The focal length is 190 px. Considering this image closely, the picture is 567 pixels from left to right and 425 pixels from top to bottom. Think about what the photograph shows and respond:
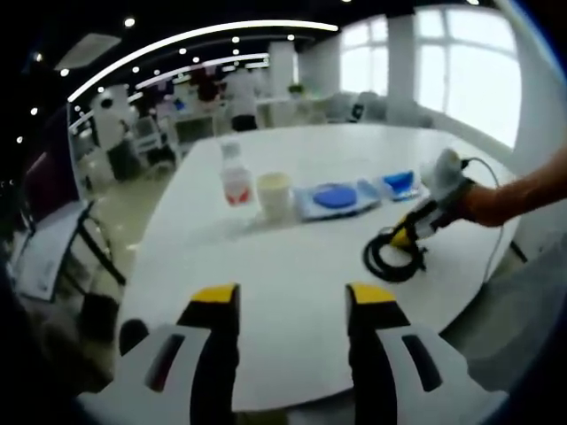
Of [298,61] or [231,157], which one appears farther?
[298,61]

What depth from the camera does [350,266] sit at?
0.290 meters

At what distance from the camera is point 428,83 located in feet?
5.514

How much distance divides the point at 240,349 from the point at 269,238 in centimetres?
20.7

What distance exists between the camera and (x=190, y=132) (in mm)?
1514

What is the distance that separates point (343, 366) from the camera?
0.164 metres

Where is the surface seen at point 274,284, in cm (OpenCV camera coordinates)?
(-2.5, 11.6, 27.1)

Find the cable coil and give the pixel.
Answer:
[390, 264]

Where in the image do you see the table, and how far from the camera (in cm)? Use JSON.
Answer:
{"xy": [292, 257], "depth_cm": 31.3}

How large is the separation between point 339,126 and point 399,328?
4.046 ft

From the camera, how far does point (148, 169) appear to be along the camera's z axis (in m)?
2.507

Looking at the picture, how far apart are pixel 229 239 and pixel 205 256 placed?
60 millimetres

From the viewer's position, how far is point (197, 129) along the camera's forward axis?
152.0cm

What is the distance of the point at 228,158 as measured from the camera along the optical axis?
29.8 cm

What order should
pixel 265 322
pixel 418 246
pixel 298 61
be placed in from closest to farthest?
pixel 265 322, pixel 418 246, pixel 298 61

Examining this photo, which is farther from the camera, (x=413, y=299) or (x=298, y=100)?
(x=298, y=100)

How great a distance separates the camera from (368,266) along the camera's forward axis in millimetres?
282

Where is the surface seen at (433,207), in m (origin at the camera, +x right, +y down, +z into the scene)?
(0.248, -0.001, 0.259)

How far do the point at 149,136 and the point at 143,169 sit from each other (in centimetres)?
78.4

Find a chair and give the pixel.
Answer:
[53,248]

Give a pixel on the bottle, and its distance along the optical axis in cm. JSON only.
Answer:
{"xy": [235, 177], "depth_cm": 31.3}
